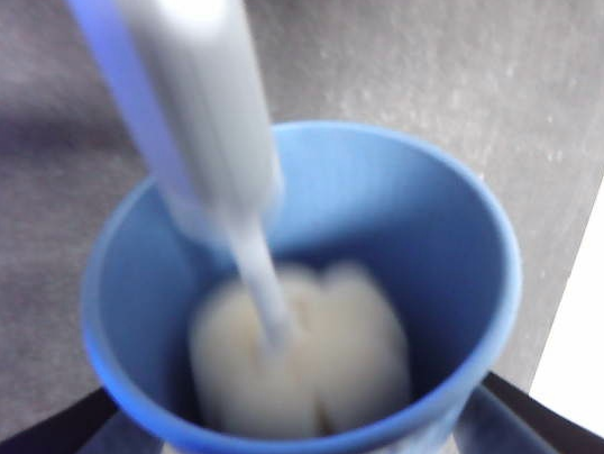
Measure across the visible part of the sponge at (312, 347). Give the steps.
True span ≈ 5.0 cm
Endpoints: (193, 373), (401, 329)
Span in pixels = √((401 - 193)² + (373 - 329)²) = 213 px
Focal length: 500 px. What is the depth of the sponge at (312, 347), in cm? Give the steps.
Depth = focal length × true span / span in pixels = 500 × 5.0 / 213 = 11.7 cm
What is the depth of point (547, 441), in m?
0.075
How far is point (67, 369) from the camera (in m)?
0.178
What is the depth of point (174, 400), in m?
0.105
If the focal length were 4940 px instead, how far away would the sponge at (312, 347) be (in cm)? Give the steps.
Depth = focal length × true span / span in pixels = 4940 × 5.0 / 213 = 116.0 cm
